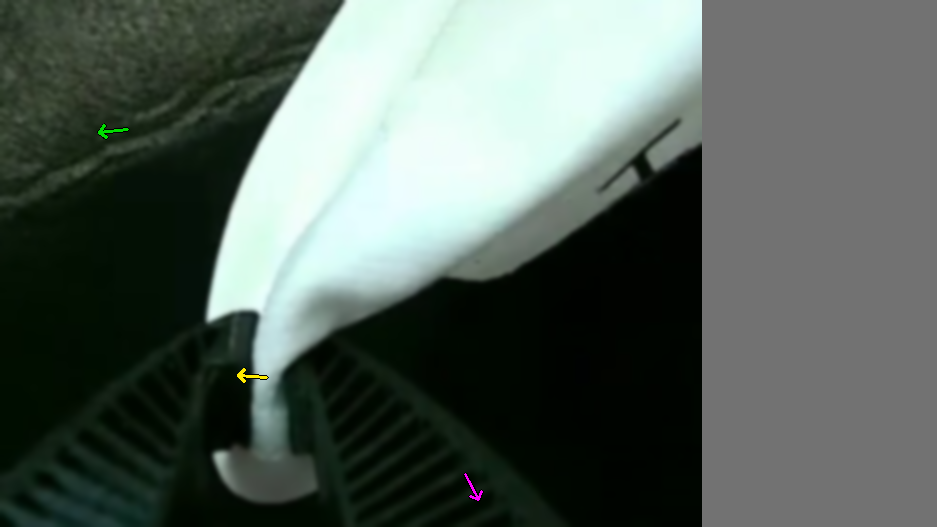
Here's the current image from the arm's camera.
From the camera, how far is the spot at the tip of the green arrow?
31 cm
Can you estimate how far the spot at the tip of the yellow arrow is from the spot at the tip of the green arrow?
21 cm
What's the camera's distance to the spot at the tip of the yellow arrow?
12 cm
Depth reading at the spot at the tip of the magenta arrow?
10 cm
